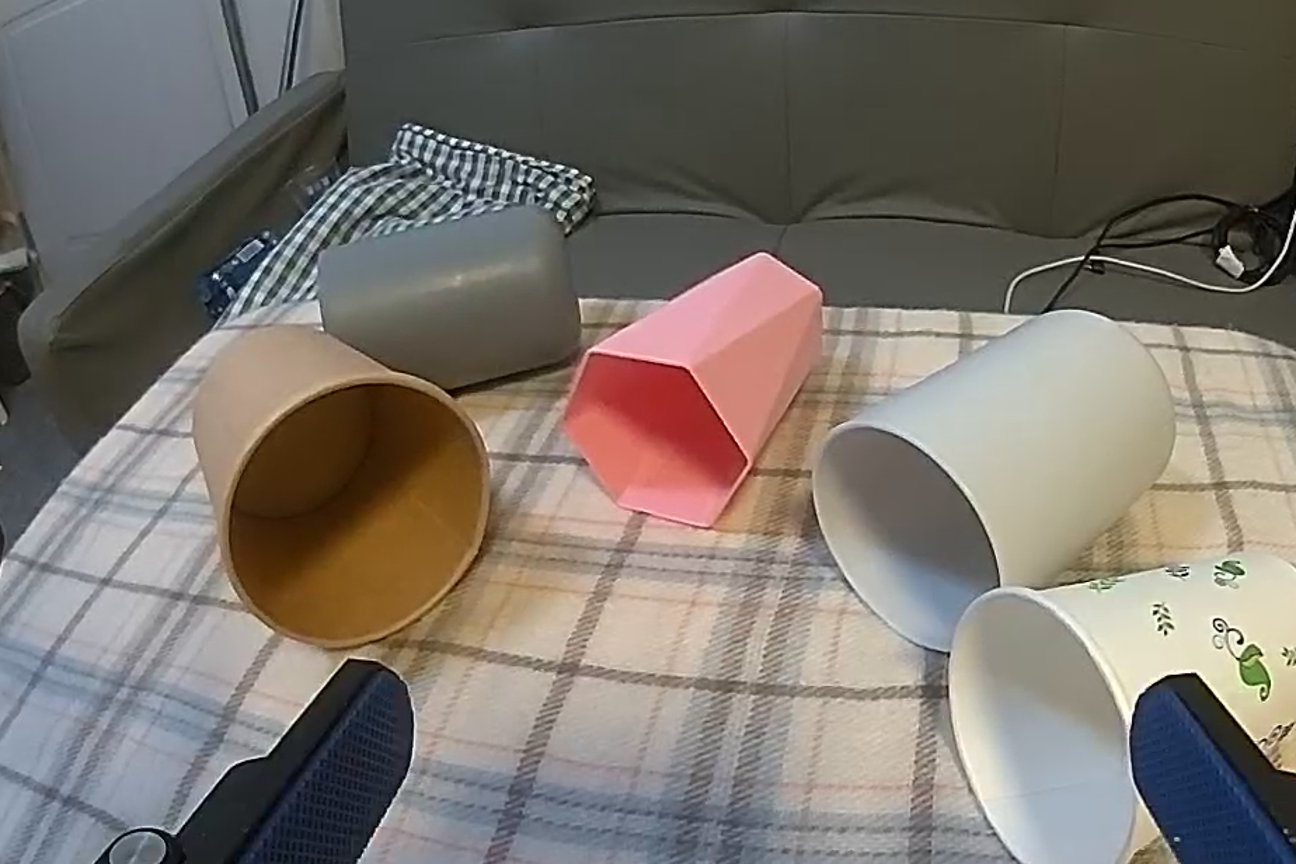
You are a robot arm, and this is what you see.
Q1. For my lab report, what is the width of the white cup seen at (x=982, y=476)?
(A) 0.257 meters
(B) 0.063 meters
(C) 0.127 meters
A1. (B)

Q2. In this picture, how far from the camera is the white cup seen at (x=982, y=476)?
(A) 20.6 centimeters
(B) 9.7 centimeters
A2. (A)

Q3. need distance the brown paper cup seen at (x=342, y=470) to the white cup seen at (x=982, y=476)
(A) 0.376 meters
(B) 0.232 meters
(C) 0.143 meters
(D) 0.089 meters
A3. (B)

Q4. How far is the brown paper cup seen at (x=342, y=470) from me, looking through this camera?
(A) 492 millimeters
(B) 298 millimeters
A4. (B)

